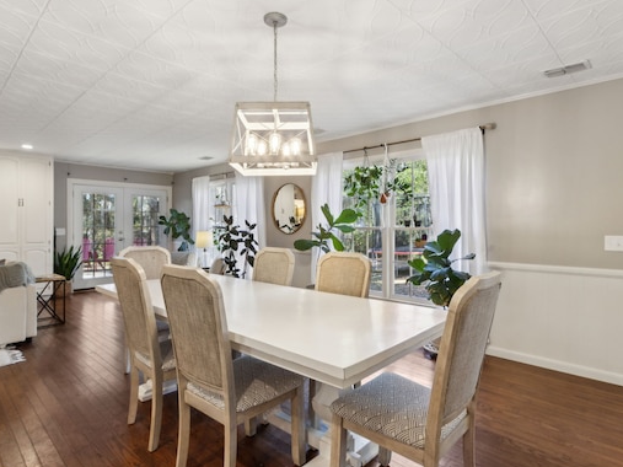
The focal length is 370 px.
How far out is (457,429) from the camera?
1.42 meters

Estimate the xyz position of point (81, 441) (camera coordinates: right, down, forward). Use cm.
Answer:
(-130, 118, 212)

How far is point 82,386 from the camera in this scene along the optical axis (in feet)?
9.33

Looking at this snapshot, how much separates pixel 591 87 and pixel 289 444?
3.43m

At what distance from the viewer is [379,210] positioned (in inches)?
170

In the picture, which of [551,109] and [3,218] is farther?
[3,218]

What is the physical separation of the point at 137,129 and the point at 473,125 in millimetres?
3773

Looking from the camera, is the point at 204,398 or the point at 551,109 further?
the point at 551,109

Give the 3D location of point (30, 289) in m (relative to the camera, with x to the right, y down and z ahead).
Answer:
(-2.88, 0.57, 3.85)

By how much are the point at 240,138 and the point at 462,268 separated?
8.03 ft

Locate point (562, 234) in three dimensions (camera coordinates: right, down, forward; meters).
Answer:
(2.12, 0.00, 3.01)

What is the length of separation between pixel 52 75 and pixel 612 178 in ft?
14.4

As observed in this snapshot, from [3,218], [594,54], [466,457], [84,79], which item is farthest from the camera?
[3,218]

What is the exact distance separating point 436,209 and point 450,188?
25cm

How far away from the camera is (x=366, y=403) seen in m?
1.51

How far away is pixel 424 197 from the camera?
13.1ft

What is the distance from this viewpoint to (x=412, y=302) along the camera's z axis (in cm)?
400

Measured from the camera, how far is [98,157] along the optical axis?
631 centimetres

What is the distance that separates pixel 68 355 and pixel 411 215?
146 inches

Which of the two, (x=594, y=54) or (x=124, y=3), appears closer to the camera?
(x=124, y=3)

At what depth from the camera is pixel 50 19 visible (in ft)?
6.78

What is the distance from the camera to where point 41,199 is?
6067 millimetres

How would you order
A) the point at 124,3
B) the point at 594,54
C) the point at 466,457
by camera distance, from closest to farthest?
the point at 466,457 → the point at 124,3 → the point at 594,54
